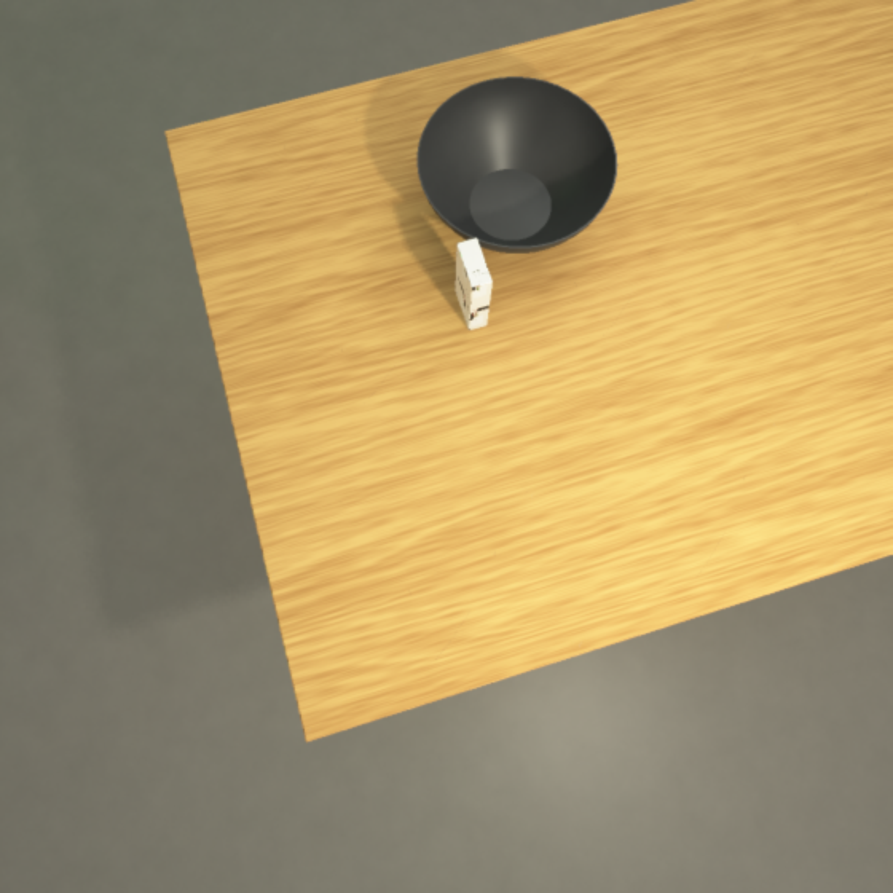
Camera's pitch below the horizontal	75°
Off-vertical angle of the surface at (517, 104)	30°
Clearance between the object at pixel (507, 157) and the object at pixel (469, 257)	0.8 cm
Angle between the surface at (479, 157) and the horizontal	44°
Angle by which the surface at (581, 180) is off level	49°
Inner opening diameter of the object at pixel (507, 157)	25.0 cm
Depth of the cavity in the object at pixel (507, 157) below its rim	9.5 cm
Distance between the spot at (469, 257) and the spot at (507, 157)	24.9 cm
